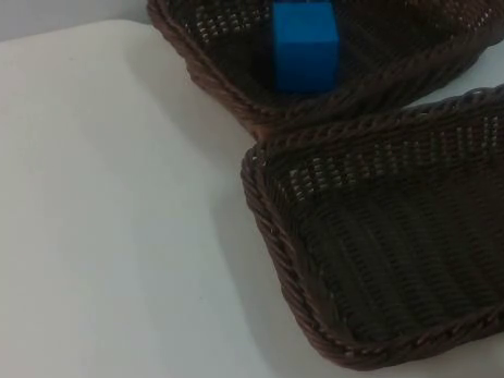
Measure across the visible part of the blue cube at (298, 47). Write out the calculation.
Real span ≈ 5.2 cm
Endpoints: (275, 48), (339, 46)
Span in the image = √((339 − 275)² + (48 − 46)²) = 64 px
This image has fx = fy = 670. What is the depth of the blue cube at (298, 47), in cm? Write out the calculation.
Depth = focal length × real span ÷ span in the image = 670 × 5.2 ÷ 64 = 54.4 cm
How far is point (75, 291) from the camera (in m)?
0.469
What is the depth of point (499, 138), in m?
0.542
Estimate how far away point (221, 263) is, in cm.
49.1
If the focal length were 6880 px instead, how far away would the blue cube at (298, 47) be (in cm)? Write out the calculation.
Depth = focal length × real span ÷ span in the image = 6880 × 5.2 ÷ 64 = 559.0 cm
